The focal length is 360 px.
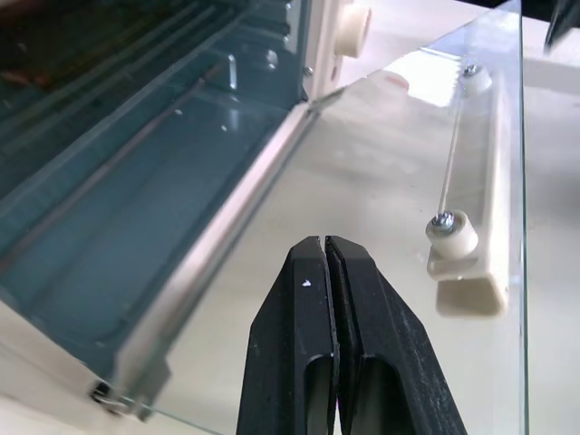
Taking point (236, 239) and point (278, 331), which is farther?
point (236, 239)

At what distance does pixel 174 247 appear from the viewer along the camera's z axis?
0.214m

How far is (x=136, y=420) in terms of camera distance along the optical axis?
0.520ft

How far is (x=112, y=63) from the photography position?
185 millimetres

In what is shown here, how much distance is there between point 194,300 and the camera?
0.198 meters

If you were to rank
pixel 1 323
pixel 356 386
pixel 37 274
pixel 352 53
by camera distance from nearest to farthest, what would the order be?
1. pixel 356 386
2. pixel 1 323
3. pixel 37 274
4. pixel 352 53

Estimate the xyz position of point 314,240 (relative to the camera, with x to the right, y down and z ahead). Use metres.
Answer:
(0.006, 0.005, 0.088)

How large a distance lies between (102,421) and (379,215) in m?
0.201

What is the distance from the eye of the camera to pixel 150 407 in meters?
0.162

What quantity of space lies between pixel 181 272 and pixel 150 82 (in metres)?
0.098

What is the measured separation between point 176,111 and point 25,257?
155 mm

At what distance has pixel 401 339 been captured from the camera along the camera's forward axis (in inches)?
2.46

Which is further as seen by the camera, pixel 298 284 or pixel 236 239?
pixel 236 239

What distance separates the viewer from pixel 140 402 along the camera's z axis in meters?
0.163

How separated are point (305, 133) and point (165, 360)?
0.209 meters

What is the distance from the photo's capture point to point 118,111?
0.536 feet

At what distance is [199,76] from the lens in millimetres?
294

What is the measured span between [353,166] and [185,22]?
0.514 ft

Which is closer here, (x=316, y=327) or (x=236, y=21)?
(x=316, y=327)

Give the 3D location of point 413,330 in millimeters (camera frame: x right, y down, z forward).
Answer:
(23, 21, 66)

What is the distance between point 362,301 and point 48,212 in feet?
0.735

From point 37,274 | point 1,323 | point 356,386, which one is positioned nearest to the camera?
point 356,386

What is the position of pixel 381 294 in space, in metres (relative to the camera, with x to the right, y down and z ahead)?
(0.018, 0.015, 0.070)
